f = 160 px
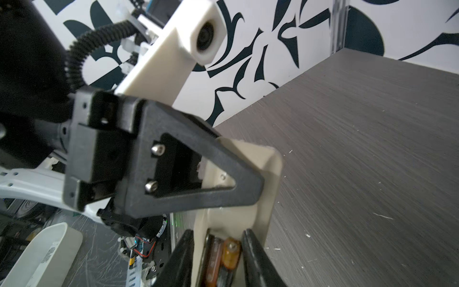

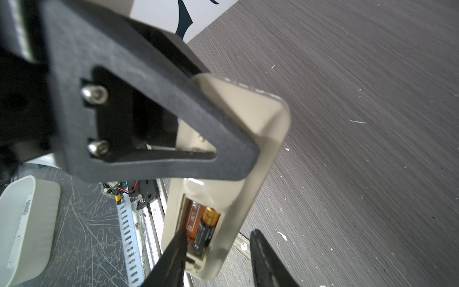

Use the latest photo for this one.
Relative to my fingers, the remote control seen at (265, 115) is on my right.
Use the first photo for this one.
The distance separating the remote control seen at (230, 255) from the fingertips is 12 millimetres.
